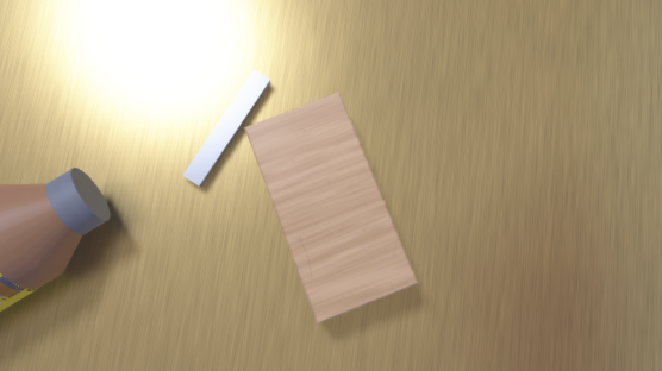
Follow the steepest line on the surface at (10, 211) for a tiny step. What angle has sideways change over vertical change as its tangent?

About 56°.

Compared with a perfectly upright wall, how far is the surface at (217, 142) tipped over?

About 90°.

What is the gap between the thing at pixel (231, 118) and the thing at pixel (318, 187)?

About 7 mm.

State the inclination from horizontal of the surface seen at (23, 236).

About 36°.

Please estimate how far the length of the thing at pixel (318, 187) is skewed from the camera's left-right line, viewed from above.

About 69°.

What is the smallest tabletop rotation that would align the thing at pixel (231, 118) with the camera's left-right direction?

About 58°.

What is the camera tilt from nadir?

About 6°.

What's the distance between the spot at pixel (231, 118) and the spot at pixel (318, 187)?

About 62 mm.

